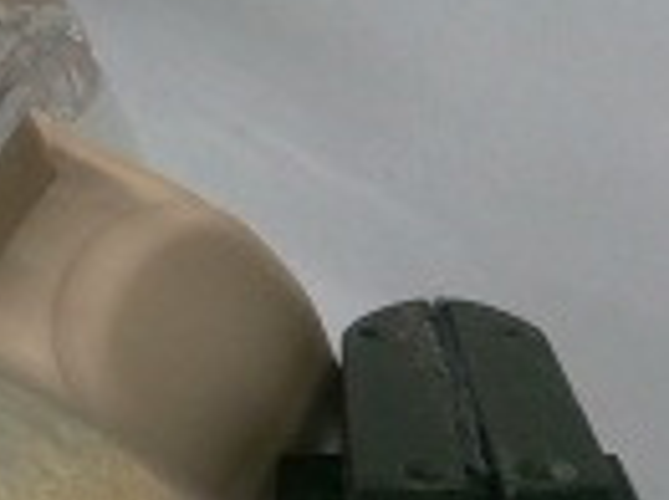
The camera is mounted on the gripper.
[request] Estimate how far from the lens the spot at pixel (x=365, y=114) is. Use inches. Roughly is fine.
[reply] ~7 in
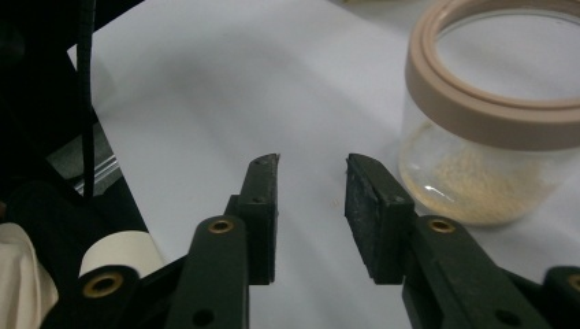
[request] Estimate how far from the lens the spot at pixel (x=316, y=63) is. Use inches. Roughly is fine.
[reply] ~10 in
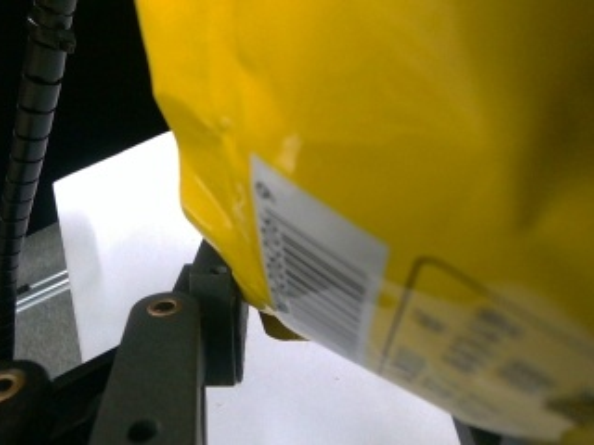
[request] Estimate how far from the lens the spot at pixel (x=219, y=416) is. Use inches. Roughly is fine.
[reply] ~8 in
